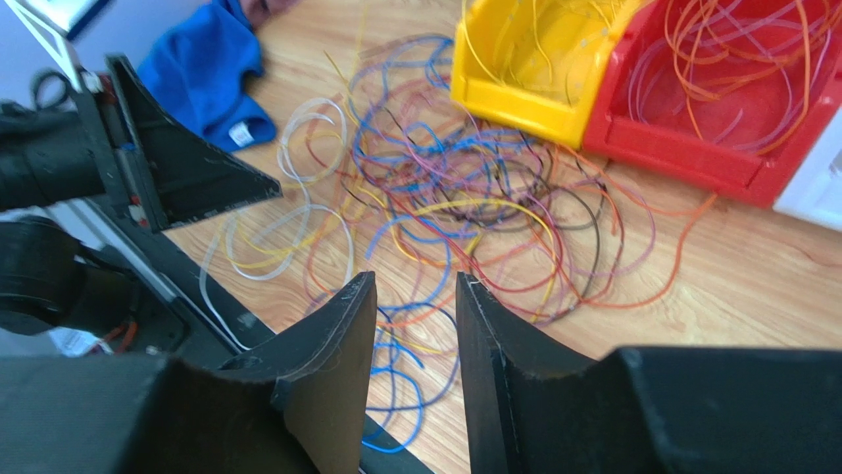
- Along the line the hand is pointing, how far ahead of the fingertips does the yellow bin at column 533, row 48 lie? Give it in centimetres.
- Approximately 30.4 centimetres
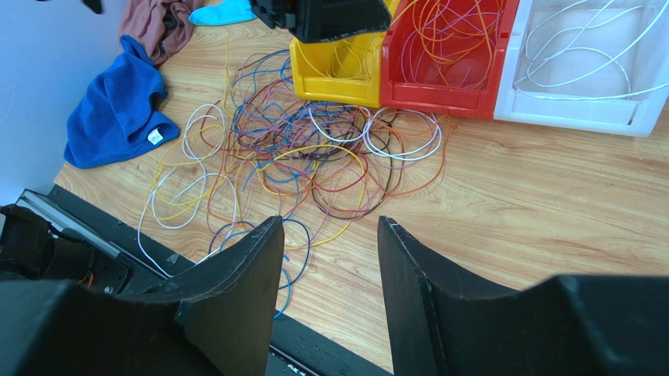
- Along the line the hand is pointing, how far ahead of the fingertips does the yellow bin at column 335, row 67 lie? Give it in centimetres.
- Approximately 34.4 centimetres
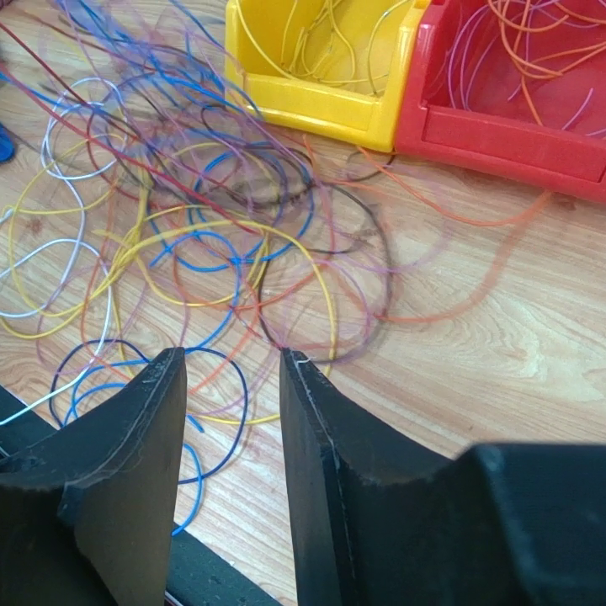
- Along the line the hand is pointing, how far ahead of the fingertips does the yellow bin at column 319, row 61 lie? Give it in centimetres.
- Approximately 30.1 centimetres
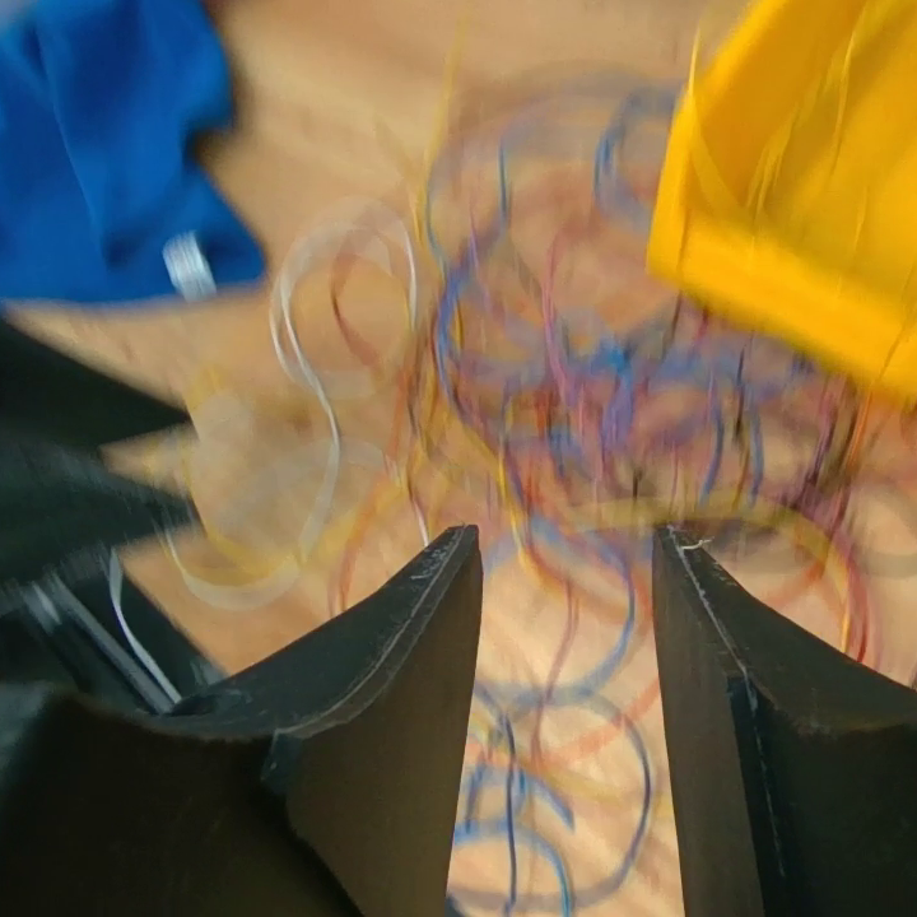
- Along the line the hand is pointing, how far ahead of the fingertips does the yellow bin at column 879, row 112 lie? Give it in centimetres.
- Approximately 25.9 centimetres
